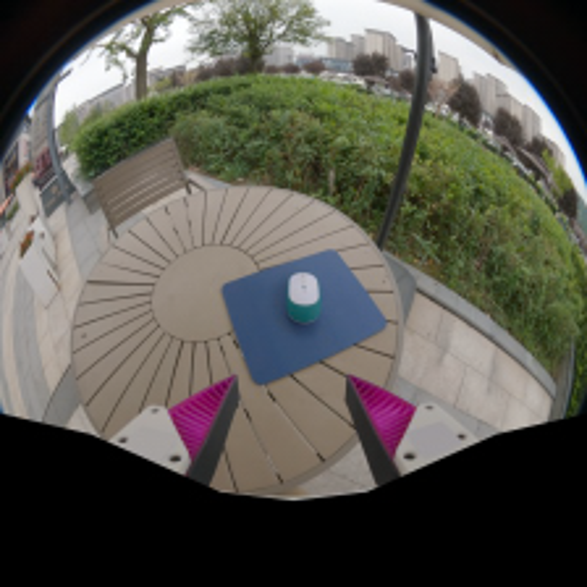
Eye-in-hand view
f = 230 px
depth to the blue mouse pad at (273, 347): 36.9 centimeters
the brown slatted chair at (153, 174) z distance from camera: 83.4 centimeters
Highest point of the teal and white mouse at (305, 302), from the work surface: 4.6 centimeters
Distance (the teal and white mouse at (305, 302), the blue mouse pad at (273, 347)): 8.9 centimeters
